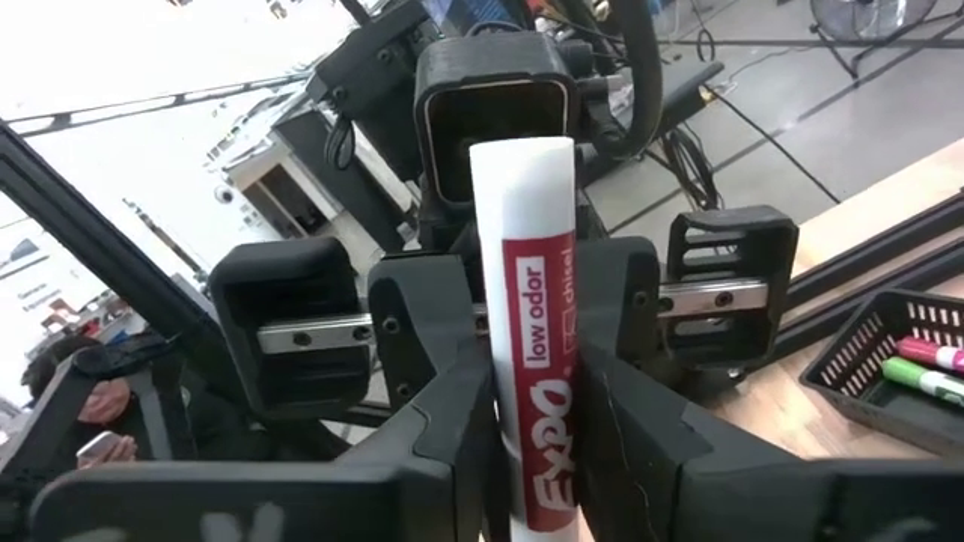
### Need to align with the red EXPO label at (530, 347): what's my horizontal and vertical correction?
0.1 in to the left and 0.5 in up.

